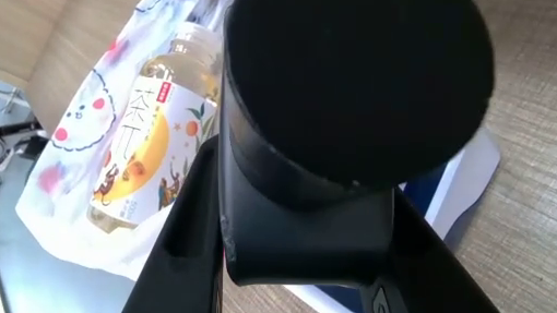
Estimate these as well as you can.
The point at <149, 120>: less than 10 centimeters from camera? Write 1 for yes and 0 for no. 0
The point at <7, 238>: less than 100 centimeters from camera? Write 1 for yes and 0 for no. 0
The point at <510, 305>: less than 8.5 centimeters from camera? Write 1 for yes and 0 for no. 0
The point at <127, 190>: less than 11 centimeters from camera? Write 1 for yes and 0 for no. 0
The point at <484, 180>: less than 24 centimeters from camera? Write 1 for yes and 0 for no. 1
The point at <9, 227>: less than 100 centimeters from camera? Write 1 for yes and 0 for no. 0
